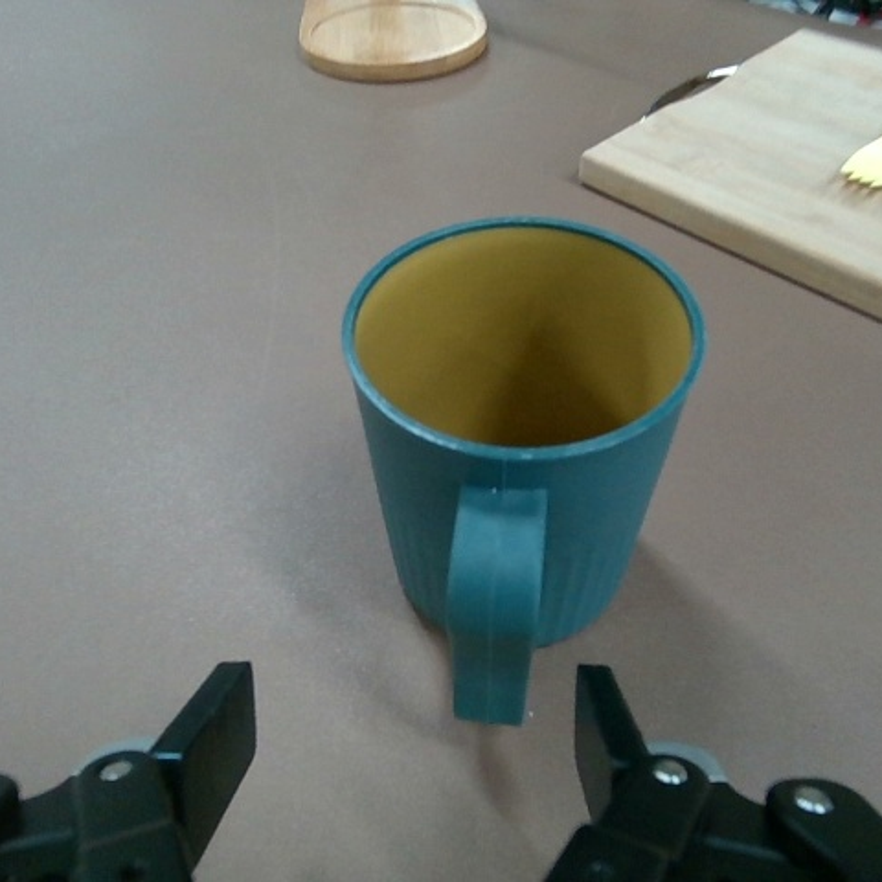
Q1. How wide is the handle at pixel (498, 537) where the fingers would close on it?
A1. 0.018 metres

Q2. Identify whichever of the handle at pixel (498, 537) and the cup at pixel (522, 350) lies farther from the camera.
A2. the cup

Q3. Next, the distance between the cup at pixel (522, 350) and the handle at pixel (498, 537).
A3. 0.094 metres

